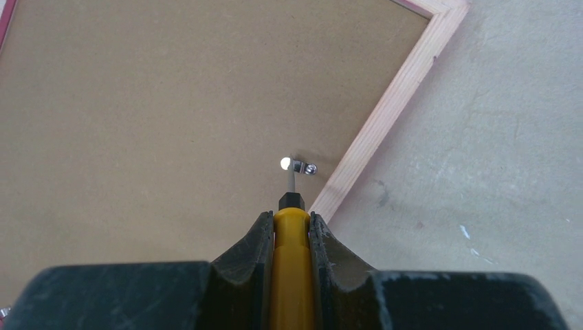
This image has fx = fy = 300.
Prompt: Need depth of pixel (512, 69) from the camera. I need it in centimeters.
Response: 17.2 centimeters

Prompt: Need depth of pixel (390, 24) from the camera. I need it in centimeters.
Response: 18.6 centimeters

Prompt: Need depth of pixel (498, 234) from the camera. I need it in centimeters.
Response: 18.1 centimeters

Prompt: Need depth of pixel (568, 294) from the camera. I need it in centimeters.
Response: 17.4 centimeters

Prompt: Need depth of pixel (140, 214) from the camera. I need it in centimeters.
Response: 23.6 centimeters

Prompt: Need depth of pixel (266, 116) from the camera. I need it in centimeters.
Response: 20.6 centimeters

